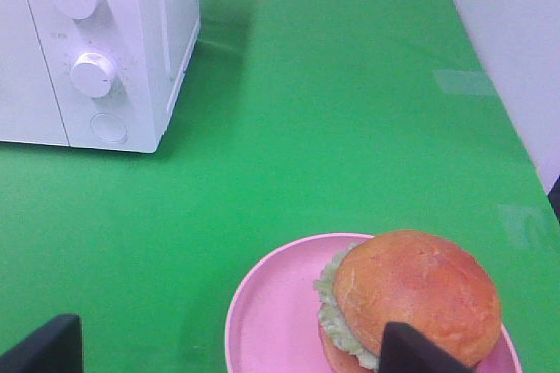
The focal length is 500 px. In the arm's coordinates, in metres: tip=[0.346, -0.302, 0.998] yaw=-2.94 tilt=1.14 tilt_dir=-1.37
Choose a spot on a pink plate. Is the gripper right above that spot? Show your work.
Pink plate: at (266, 352)
Where the gripper would land: below the picture
Offset right in the picture ≈ 0.032 m
Offset up in the picture ≈ 0.135 m
Picture right, in the arm's axes = (cos(yaw), sin(yaw)) = (cos(-2.94), sin(-2.94)) = (-0.980, -0.200)
Picture up, in the arm's axes = (-sin(yaw), cos(yaw)) = (0.200, -0.980)
Move = offset right × picture right + offset up × picture up = 0.032 × (-0.980, -0.200) + 0.135 × (0.200, -0.980) = (-0.004, -0.139) m
New position = tip + move = (0.346, -0.302) + (-0.004, -0.139) = (0.342, -0.441) m
Length of the move = √((-0.004)² + (-0.139)²) = 0.139 m
Lined up (within 0.02 m)? 0.139 ≥ 0.02, so no
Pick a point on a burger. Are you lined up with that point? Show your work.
Burger: at (413, 300)
Where the gripper would land: below the picture
Offset right in the picture ≈ 0.114 m
Offset up in the picture ≈ 0.121 m
Picture right, in the arm's axes = (cos(yaw), sin(yaw)) = (cos(-2.94), sin(-2.94)) = (-0.980, -0.200)
Picture up, in the arm's axes = (-sin(yaw), cos(yaw)) = (0.200, -0.980)
Move = offset right × picture right + offset up × picture up = 0.114 × (-0.980, -0.200) + 0.121 × (0.200, -0.980) = (-0.088, -0.141) m
New position = tip + move = (0.346, -0.302) + (-0.088, -0.141) = (0.258, -0.443) m
Length of the move = √((-0.088)² + (-0.141)²) = 0.166 m
Lined up (within 0.02 m)? 0.166 ≥ 0.02, so no
